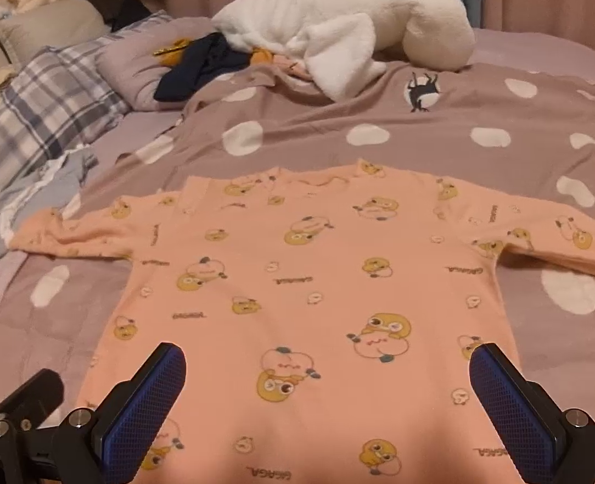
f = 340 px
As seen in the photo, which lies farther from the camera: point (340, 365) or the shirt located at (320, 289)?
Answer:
The shirt located at (320, 289).
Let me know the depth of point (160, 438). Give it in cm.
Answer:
Approx. 19.6 cm.
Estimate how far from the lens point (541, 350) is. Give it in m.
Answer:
Approx. 0.199 m.
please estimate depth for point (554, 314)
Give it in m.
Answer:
Approx. 0.218 m.
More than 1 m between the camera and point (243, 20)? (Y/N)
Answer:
N.
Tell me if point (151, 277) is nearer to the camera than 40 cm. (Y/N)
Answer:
Y.
